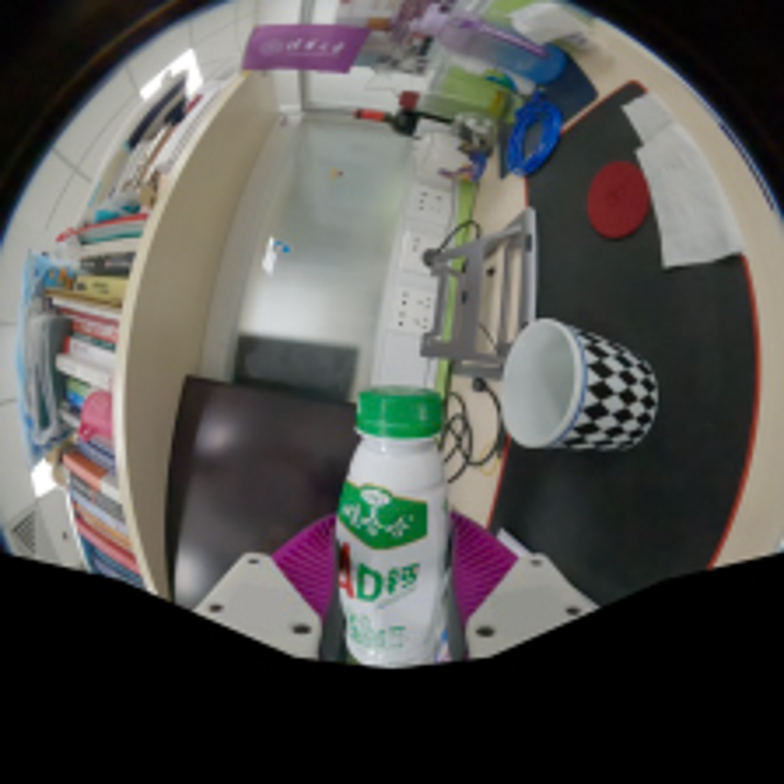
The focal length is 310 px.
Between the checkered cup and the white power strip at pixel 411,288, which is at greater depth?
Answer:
the white power strip
